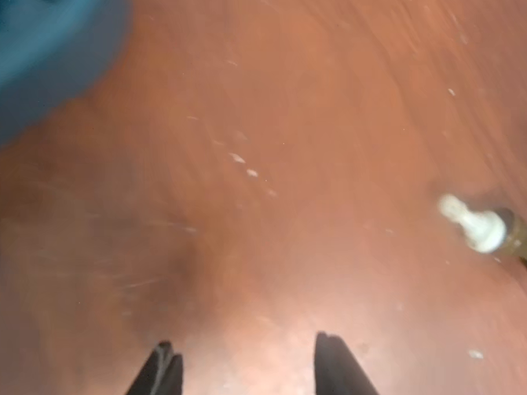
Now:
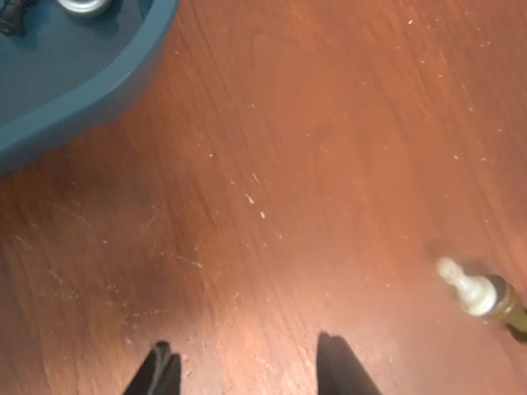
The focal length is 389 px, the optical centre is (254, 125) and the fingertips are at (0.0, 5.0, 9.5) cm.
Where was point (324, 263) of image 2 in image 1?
[321, 215]
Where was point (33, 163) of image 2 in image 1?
[11, 143]
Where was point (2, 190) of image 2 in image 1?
out of view
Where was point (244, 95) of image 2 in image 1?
[222, 52]
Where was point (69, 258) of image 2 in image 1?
[58, 236]
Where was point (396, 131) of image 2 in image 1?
[386, 72]
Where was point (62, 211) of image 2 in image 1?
[46, 189]
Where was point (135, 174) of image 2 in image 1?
[118, 145]
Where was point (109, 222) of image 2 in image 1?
[95, 195]
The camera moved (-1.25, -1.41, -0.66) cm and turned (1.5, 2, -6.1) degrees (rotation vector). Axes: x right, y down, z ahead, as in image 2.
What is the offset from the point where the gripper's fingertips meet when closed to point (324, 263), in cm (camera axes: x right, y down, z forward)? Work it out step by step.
In image 1: (321, 215)
Lens distortion: small, but non-square pixels can throw off triangulation
Depth ~ 16.8 cm
Right of the camera ~ 3.1 cm
Down from the camera ~ 5.6 cm
From the fingertips = (right, down, depth) - fingertips = (3.1, 5.6, 16.8) - (0.0, 5.0, 9.5) = (3.1, 0.6, 7.3) cm
Between the fingers? no
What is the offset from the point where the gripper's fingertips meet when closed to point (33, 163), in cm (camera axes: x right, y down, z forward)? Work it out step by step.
In image 1: (11, 143)
Lens distortion: small
With the camera's turn undone = (11, 143) rotated by (-1.5, -2, 6.1) degrees = (-10, 126)
Disparity in x = -10 - 33 = -43 px
Pixels from centre = -10 - 254 = -264 px
Depth = (focal length * move right - pixels from centre * move ahead) / disparity = (389 * (-1.25) - (-264) * (-0.66)) / (-43) = (-486.25 - 174.24) / (-43) = -660.49 / (-43) = 15.4 cm
Right of the camera = (x - centre x) * depth / focal length = (33 - 254) * 15.4 / 389 = -8.7 cm
Down from the camera = (y - centre y) * depth / focal length = (163 - 125) * 15.4 / 389 = 1.5 cm
From the fingertips = (right, down, depth) - fingertips = (-8.7, 1.5, 15.4) - (0.0, 5.0, 9.5) = (-8.7, -3.5, 5.9) cm
Between the fingers? no
